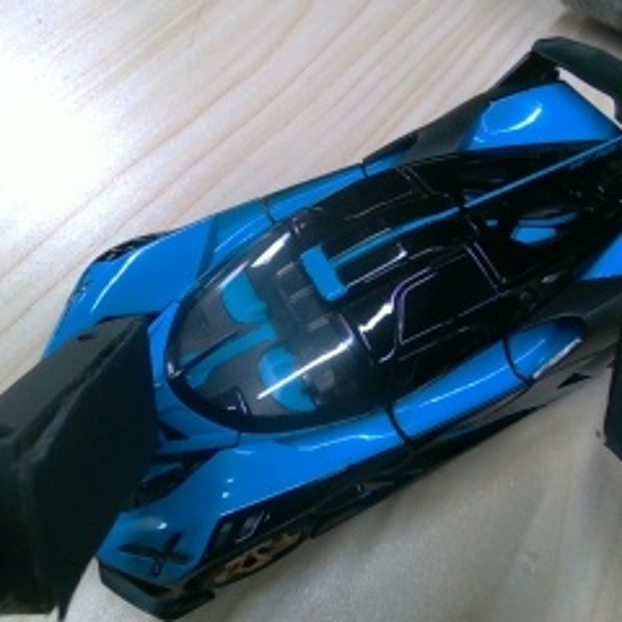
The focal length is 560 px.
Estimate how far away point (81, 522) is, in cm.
6.9
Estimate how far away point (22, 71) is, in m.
0.187
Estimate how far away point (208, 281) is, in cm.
11.3
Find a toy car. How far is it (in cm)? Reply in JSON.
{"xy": [392, 304], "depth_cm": 9.8}
